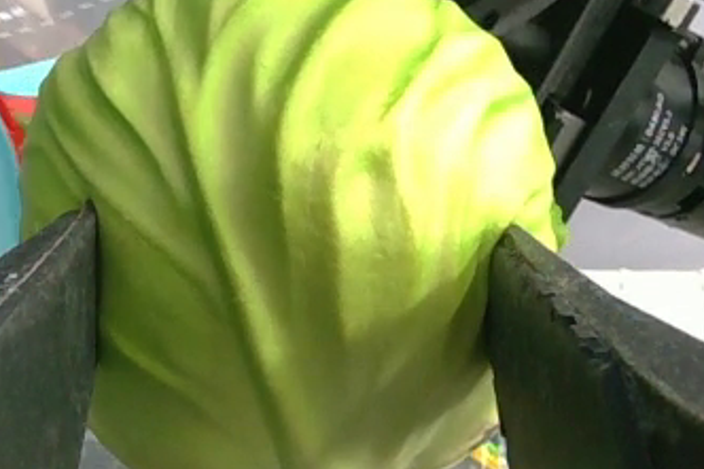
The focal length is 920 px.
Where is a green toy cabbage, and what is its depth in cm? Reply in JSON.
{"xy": [291, 126], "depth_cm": 12.3}
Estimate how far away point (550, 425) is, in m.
0.10
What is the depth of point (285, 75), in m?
0.13
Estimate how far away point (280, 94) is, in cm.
12.7
